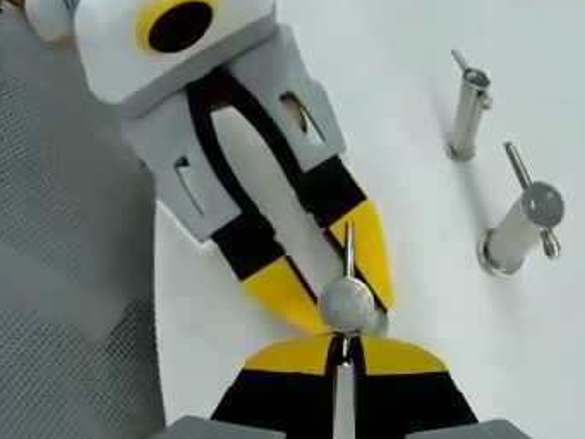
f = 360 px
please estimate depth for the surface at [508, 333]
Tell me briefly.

The surface at [508, 333] is at a depth of 15.2 centimeters.

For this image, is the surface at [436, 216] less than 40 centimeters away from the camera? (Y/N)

Y.

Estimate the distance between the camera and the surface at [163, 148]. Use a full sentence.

The surface at [163, 148] lies at roughly 13.6 centimeters from the camera.

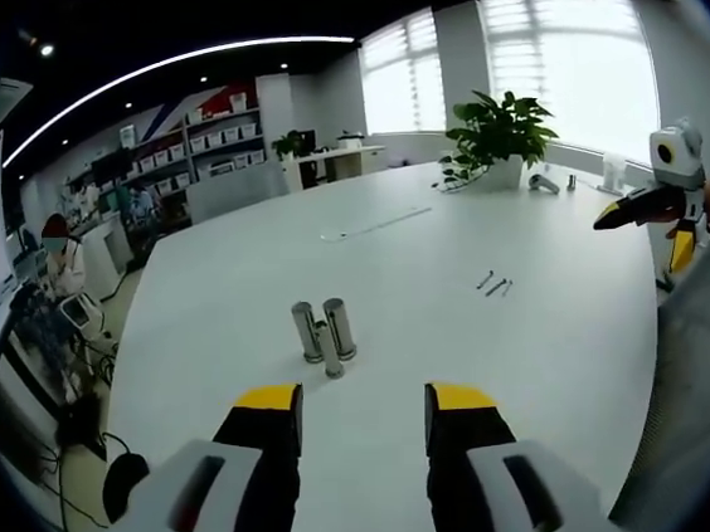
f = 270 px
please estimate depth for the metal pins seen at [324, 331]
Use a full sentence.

The metal pins seen at [324, 331] are at a depth of 22.7 centimeters.

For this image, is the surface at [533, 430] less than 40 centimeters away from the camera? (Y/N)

Y.

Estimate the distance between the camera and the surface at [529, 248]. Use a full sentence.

The surface at [529, 248] lies at roughly 41.9 centimeters from the camera.

